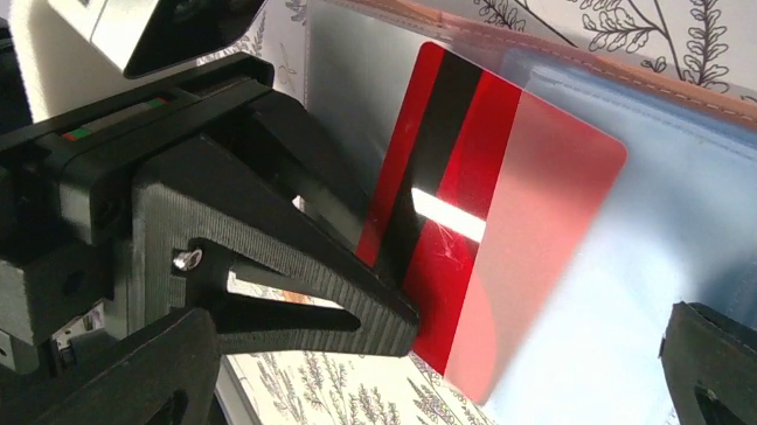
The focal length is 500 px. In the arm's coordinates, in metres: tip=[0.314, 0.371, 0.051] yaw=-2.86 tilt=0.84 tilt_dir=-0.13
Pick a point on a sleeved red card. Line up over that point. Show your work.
Sleeved red card: pixel (500, 169)
Where the gripper would land: (546, 284)
Offset right in the picture ~ -0.011 m
Offset up in the picture ~ 0.026 m
Picture right, in the arm's axes = (cos(yaw), sin(yaw)) = (cos(-2.86), sin(-2.86)) = (-0.961, -0.278)
Picture up, in the arm's axes = (-sin(yaw), cos(yaw)) = (0.278, -0.961)
Move = offset right * picture right + offset up * picture up = -0.011 * (-0.961, -0.278) + 0.026 * (0.278, -0.961) = (0.018, -0.022) m
New position = tip + move = (0.314, 0.371) + (0.018, -0.022) = (0.332, 0.349) m
Length of the move = sqrt(0.018**2 + (-0.022)**2) = 0.028 m
Lined up already (within 0.02 m)? 0.028 >= 0.02, so no
